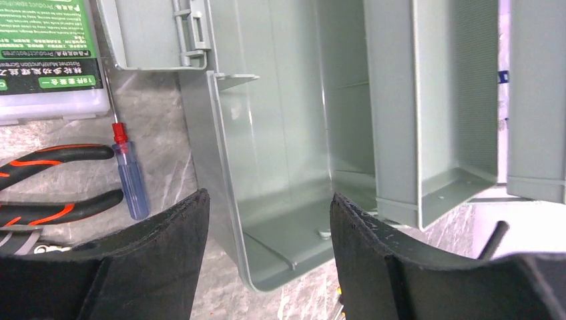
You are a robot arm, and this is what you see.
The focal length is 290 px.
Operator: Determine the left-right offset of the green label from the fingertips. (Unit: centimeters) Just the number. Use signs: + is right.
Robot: -14.8
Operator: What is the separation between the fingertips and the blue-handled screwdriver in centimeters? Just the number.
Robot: 15.9
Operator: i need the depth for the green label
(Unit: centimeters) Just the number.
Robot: 18.6
